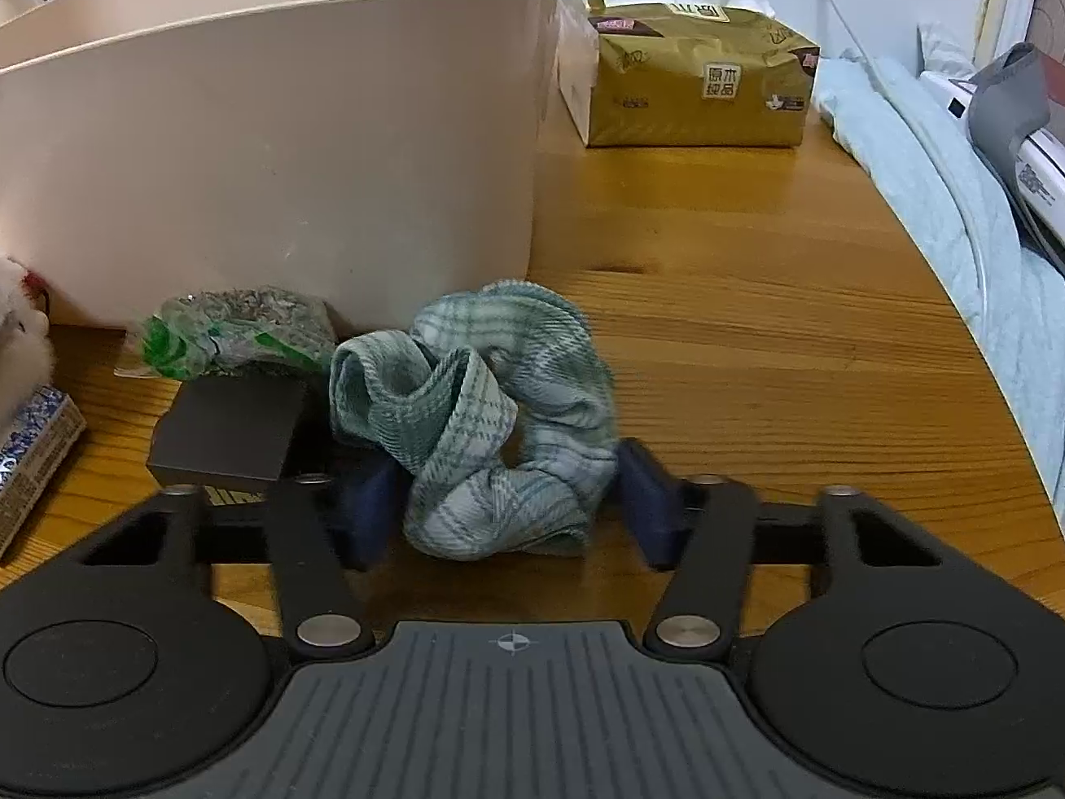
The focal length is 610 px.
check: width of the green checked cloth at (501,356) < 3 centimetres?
no

